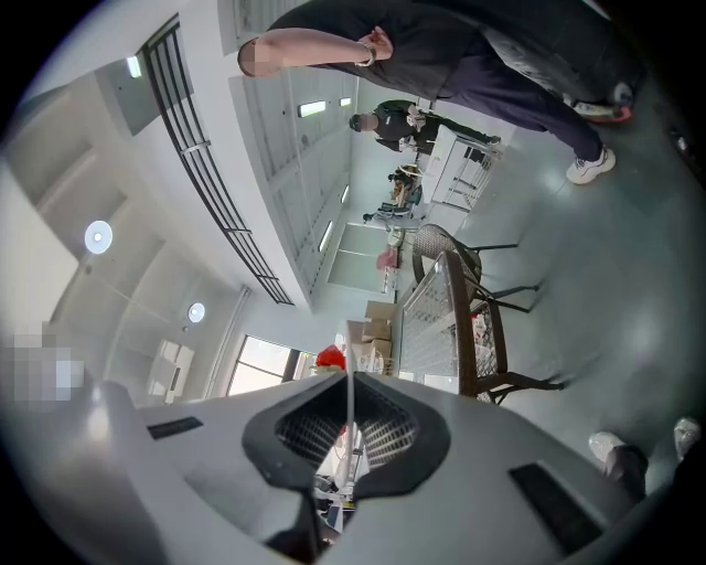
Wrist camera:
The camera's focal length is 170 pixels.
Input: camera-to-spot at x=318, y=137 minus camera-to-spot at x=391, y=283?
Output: -2.13 m.
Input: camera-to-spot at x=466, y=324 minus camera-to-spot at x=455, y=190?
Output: -1.16 m.
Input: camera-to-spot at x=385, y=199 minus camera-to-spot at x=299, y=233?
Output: 2.34 m.
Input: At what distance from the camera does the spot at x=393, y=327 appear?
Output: 3.84 m.
